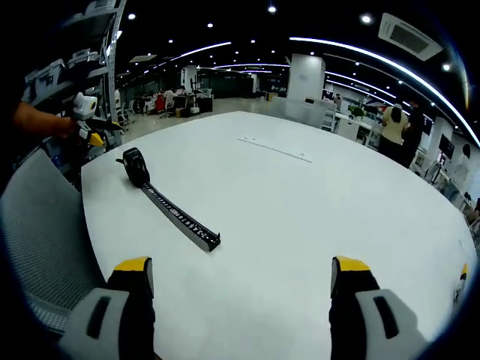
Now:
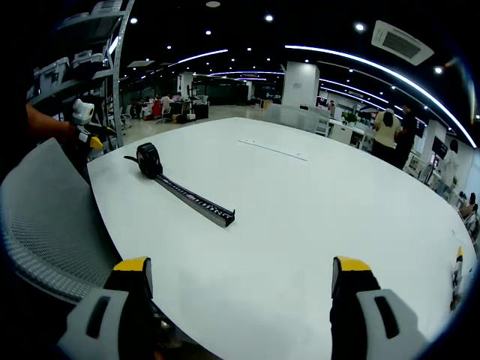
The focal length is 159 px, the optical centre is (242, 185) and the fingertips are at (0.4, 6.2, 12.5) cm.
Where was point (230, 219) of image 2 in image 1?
[214, 243]
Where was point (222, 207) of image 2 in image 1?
[206, 228]
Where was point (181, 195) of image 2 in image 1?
[166, 209]
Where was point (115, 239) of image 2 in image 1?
[99, 260]
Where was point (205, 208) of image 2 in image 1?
[188, 227]
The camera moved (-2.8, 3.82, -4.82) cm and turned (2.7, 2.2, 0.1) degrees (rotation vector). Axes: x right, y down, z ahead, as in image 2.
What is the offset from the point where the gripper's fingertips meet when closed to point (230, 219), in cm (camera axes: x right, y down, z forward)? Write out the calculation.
Same point in image 1: (214, 243)
Lens distortion: too large to triangulate
Depth by eye ≈ 26.5 cm
Right of the camera = (x − centre x) × depth ÷ focal length = (230 − 242) × 26.5 ÷ 159 = -2.0 cm
Down from the camera = (y − centre y) × depth ÷ focal length = (219 − 185) × 26.5 ÷ 159 = 5.7 cm
Offset = (right, down, depth) − fingertips = (-2.0, 5.7, 26.5) − (0.4, 6.2, 12.5) = (-2.4, -0.5, 14.0) cm
Between the fingers? no
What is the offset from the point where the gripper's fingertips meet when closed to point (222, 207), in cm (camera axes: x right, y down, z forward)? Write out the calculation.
Same point in image 1: (206, 228)
Lens distortion: small
Without the rotation = (206, 228) rotated by (-2.7, -2.2, -0.1) degrees = (199, 237)
Parallax in y = 237 − 207 = 30 px
Pixels from centre = 237 − 185 = 52 px
Depth = (focal length × move down − pixels from centre × move ahead) ÷ parallax = (159 × 3.82 − 52 × (-4.82)) ÷ 30 = (607.38 − (-250.64)) ÷ 30 = 858.02 ÷ 30 = 28.6 cm
Right of the camera = (x − centre x) × depth ÷ focal length = (222 − 242) × 28.6 ÷ 159 = -3.6 cm
Down from the camera = (y − centre y) × depth ÷ focal length = (207 − 185) × 28.6 ÷ 159 = 4.0 cm
Offset = (right, down, depth) − fingertips = (-3.6, 4.0, 28.6) − (0.4, 6.2, 12.5) = (-4.0, -2.2, 16.1) cm
Between the fingers? no
